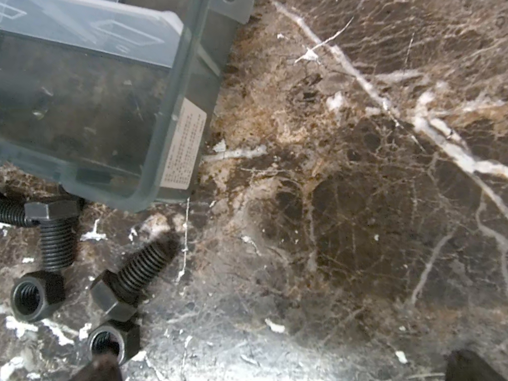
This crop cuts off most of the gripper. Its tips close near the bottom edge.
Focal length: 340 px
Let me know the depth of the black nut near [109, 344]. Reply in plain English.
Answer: Maybe 16.8 centimetres.
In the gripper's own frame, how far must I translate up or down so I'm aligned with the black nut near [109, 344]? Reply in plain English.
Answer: The gripper should go 5.7 centimetres down.
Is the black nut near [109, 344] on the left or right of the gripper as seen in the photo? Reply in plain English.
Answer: Hmm, left.
